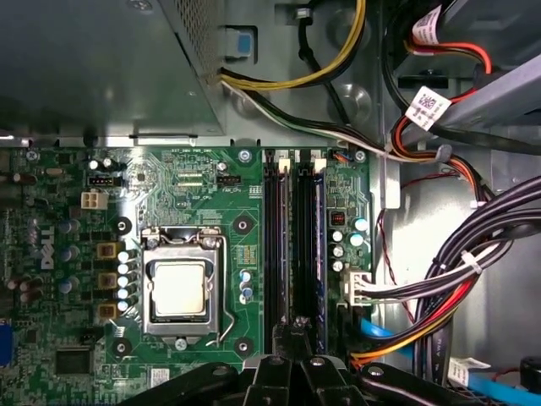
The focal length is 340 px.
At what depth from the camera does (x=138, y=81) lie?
13.1 cm

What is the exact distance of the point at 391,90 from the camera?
15.5 cm

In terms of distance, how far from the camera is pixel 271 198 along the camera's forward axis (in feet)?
0.681

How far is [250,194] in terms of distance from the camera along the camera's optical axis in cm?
21.0

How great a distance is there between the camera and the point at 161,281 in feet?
0.661

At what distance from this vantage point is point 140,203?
8.21 inches

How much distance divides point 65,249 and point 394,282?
0.202 meters

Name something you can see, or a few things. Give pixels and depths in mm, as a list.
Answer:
- processor socket [179,288]: 202 mm

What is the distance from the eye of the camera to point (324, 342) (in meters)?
0.185

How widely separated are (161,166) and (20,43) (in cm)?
11.2

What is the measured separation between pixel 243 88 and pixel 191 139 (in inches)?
1.91

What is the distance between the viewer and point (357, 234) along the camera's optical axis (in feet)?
0.669

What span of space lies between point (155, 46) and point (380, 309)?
197 millimetres

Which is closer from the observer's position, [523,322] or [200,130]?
[200,130]

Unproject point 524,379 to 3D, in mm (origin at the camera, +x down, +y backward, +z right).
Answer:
(103, -200, 154)

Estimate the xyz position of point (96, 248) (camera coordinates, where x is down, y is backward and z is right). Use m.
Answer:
(0.024, -0.199, -0.103)

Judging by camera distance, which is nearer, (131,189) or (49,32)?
(49,32)
